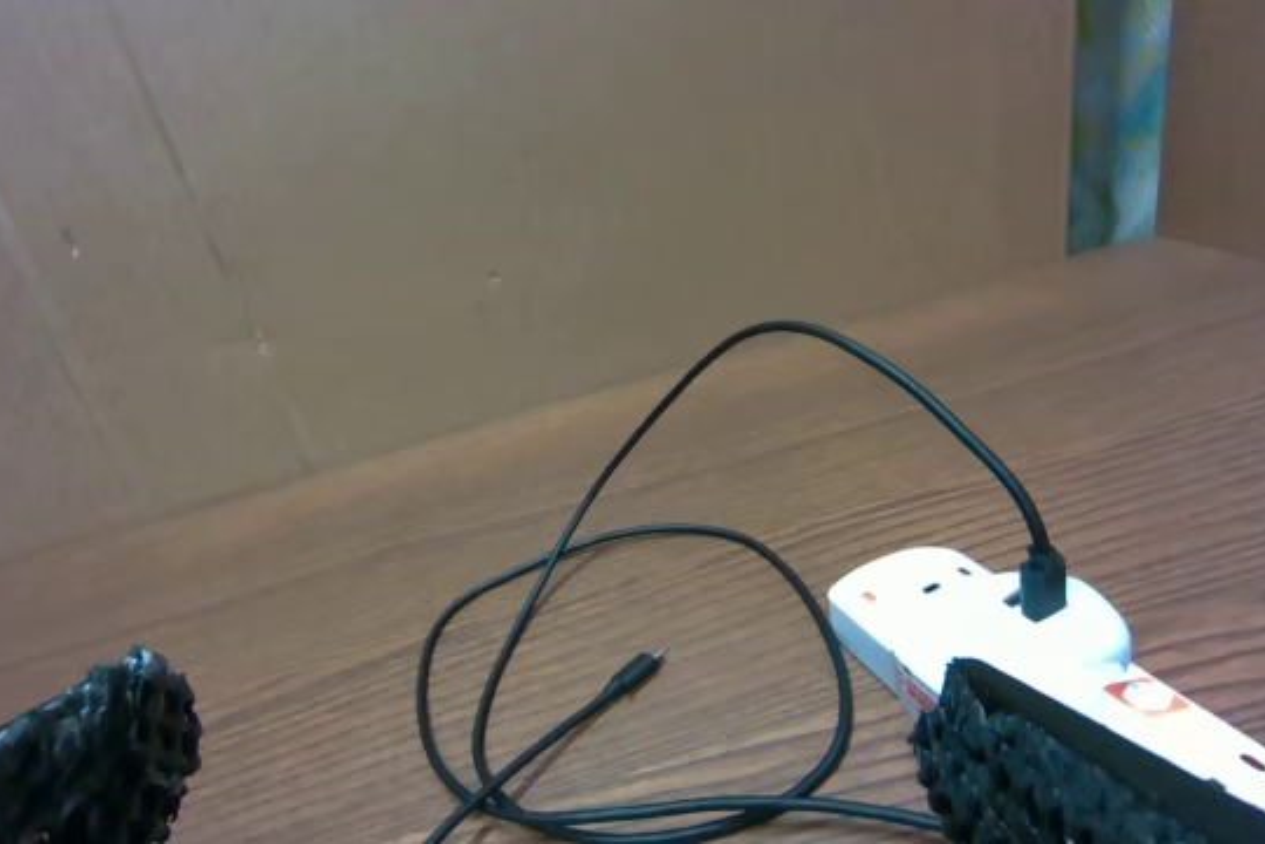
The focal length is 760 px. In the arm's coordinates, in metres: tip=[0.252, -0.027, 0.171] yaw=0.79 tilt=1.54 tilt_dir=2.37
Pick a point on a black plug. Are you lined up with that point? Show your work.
Black plug: at (1041, 573)
Going straight down, the gripper lands: below the image
Gap right in the image ~ 0.133 m
Gap up in the image ~ 0.139 m
Image right, in the arm's axes = (cos(yaw), sin(yaw)) = (cos(0.79), sin(0.79)) = (0.704, 0.710)
Image up, in the arm's axes = (-sin(yaw), cos(yaw)) = (-0.710, 0.704)
Move = gap right * image right + gap up * image up = 0.133 * (0.704, 0.710) + 0.139 * (-0.710, 0.704) = (-0.005, 0.192) m
New position = tip + move = (0.252, -0.027) + (-0.005, 0.192) = (0.247, 0.165) m
Distance to move = sqrt((-0.005)**2 + 0.192**2) = 0.192 m
Lined up (within 0.02 m)? 0.192 >= 0.02, so no
